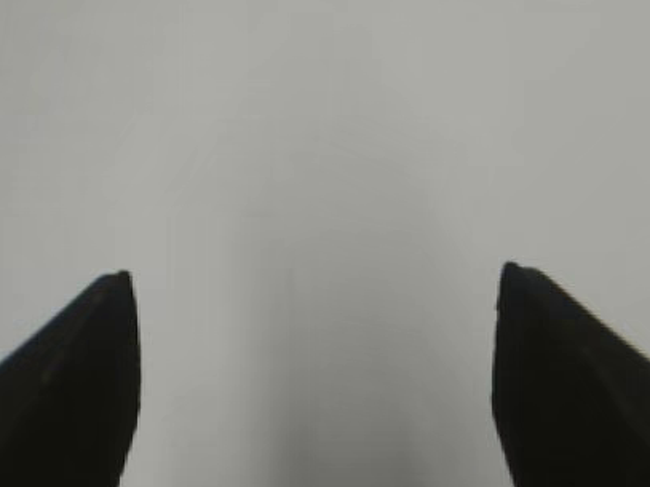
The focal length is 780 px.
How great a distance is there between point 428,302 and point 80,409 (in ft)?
0.900

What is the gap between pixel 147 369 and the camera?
0.345 meters

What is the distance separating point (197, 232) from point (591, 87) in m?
0.222

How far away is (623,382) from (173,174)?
0.326m

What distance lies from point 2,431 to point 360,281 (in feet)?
0.947

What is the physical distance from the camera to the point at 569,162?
1.291 ft

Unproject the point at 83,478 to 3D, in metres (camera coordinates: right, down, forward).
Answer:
(-0.029, 0.028, 0.099)

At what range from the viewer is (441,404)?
0.339 m

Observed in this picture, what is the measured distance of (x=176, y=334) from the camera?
353 mm

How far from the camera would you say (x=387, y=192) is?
38.6 centimetres

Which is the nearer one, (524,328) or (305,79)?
(524,328)

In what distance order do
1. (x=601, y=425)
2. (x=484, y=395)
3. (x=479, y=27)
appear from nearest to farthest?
(x=601, y=425)
(x=484, y=395)
(x=479, y=27)

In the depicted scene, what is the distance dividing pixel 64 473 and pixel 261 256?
27.9 cm

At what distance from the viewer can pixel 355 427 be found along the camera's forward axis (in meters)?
0.335

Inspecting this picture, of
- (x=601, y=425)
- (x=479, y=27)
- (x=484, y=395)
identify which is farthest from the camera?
(x=479, y=27)

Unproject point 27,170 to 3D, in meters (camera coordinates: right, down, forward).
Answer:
(-0.149, -0.037, 0.392)

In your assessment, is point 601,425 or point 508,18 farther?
point 508,18

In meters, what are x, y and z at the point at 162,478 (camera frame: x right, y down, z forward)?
(-0.065, 0.093, 0.326)

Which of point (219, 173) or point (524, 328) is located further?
point (219, 173)

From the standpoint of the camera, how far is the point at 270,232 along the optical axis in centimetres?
37.6

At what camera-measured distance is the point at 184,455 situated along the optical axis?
1.082 feet

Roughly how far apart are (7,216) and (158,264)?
0.262 ft

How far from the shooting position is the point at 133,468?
328 mm
